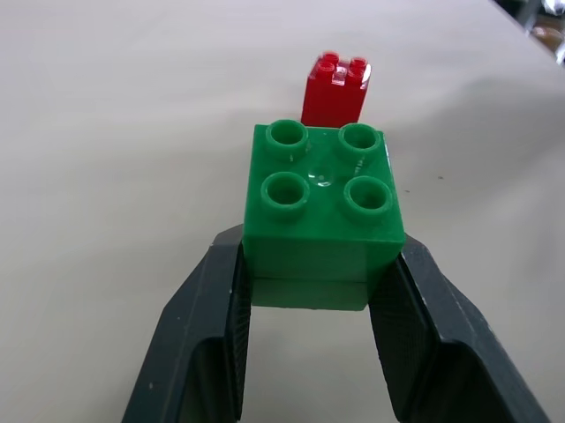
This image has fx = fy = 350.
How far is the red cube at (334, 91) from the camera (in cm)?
18.7
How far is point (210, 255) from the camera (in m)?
0.08
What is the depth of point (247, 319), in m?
0.08
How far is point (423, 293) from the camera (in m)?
0.07
